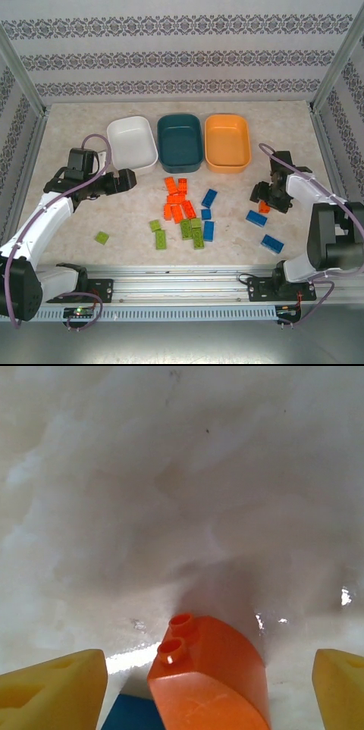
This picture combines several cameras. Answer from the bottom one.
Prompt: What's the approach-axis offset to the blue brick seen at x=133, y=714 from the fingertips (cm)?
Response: About 1.1 centimetres.

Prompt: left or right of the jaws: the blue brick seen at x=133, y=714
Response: Left.

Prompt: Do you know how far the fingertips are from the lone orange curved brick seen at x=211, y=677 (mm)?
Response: About 9 millimetres.

